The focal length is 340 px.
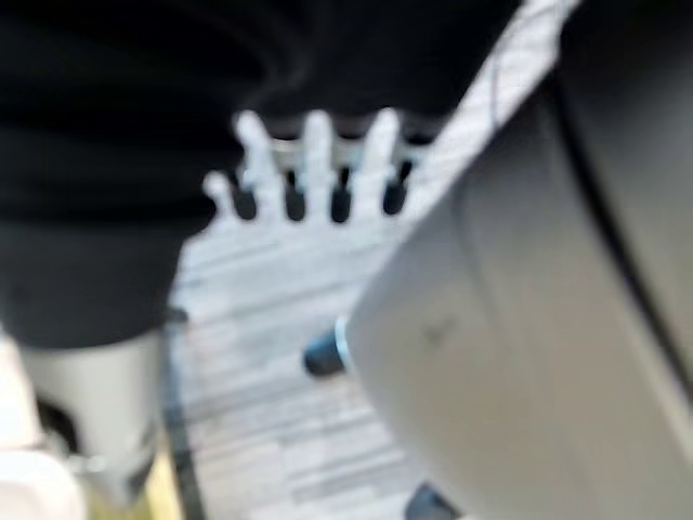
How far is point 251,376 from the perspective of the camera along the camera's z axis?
58.4 cm

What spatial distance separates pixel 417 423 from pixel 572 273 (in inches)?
3.17

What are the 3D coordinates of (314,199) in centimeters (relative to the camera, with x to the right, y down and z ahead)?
(-2.7, -13.9, 61.6)

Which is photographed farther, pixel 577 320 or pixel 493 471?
pixel 493 471

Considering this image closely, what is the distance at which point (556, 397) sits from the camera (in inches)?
3.02

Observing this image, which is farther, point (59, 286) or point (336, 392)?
point (336, 392)

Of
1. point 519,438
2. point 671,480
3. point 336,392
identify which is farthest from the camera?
point 336,392

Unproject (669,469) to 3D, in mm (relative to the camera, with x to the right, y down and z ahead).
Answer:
(63, 36, 62)

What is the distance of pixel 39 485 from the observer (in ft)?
0.871

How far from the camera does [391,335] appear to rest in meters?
0.128

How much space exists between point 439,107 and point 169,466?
0.561 metres

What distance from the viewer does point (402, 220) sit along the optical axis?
61.2cm

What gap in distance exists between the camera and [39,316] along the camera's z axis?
75 millimetres

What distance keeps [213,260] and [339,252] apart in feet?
0.733

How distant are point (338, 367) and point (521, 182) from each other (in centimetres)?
51.2

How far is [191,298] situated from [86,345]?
1.844 ft

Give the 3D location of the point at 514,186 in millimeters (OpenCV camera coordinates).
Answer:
(41, -20, 75)

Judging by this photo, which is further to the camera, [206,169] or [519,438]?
[519,438]

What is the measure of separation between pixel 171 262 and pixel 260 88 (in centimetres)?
3.9

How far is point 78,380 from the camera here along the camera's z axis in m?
0.081

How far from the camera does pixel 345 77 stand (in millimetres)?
75

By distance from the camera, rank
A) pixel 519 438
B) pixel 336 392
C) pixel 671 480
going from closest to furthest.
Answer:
pixel 671 480, pixel 519 438, pixel 336 392

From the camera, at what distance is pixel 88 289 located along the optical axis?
0.223ft
